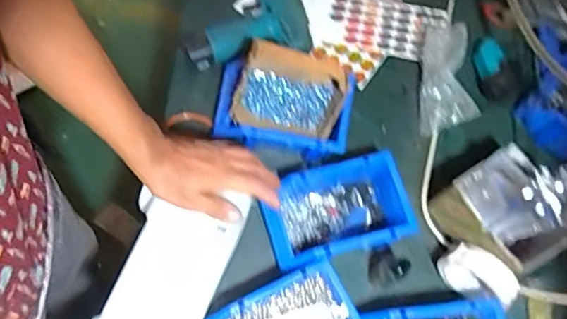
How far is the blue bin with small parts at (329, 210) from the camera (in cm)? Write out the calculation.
Edge pixels: (266, 228), (405, 190)
Physical size ~ 19.8 cm
Size in the image = sqrt((405 - 266)**2 + (228 - 190)**2) = 144 px
Focal length ~ 520 px
Depth = focal length * physical size / size in the image = 520 * 19.8 / 144 = 71.5 cm
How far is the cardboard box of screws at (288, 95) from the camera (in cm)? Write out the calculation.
Edge pixels: (238, 82), (341, 110)
Physical size ~ 14.4 cm
Size in the image = sqrt((341 - 238)**2 + (110 - 82)**2) = 107 px
Depth = focal length * physical size / size in the image = 520 * 14.4 / 107 = 70.0 cm
